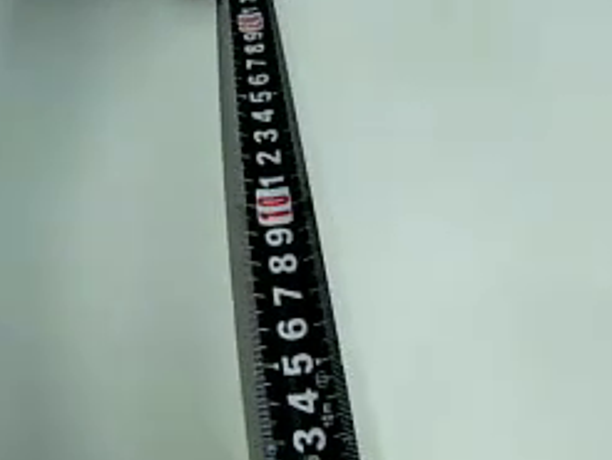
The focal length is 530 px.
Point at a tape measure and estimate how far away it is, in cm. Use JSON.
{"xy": [294, 381], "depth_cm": 13.7}
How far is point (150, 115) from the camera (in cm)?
19.1
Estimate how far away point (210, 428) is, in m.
0.137
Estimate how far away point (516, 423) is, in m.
0.136
